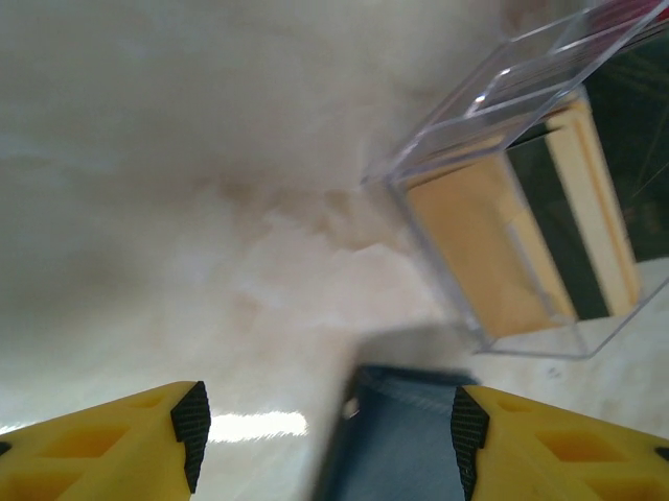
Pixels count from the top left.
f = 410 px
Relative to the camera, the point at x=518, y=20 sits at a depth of 17.6 centimeters.
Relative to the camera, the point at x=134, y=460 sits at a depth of 6.1 centimeters.
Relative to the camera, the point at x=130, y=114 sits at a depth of 10.9 centimeters.
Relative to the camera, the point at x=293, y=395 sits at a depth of 14.9 centimeters.
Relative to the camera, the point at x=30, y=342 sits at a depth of 10.6 centimeters.
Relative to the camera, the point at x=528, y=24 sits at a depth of 17.9 centimeters.
